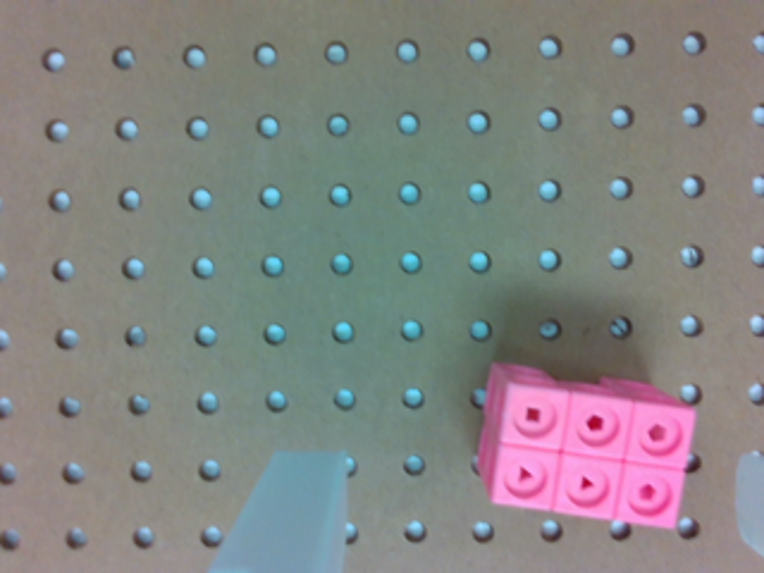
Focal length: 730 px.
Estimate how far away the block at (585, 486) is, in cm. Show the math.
Physical span ≈ 2.0 cm
Endpoints: (559, 482), (620, 492)
Span in pixels = √((620 - 559)² + (492 - 482)²) = 62 px
Depth = focal length · physical span / span in pixels = 730 · 2.0 / 62 = 23.5 cm
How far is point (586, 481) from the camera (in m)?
0.235
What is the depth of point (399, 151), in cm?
26.4
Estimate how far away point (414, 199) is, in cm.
26.8
